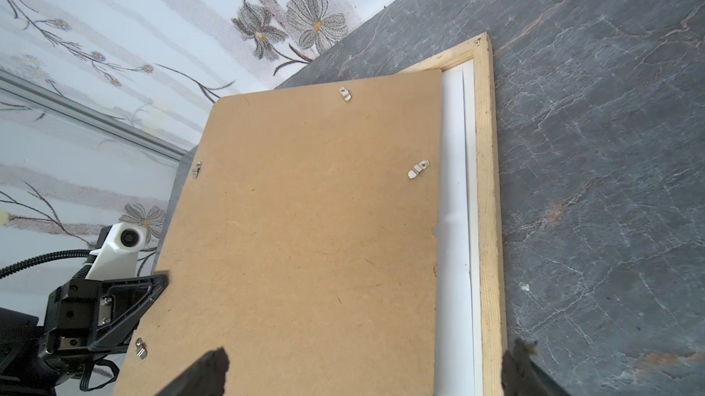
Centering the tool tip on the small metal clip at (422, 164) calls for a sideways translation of 61 mm right.
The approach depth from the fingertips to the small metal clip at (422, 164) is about 187 mm.
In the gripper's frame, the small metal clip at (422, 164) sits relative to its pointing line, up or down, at 5 mm up.
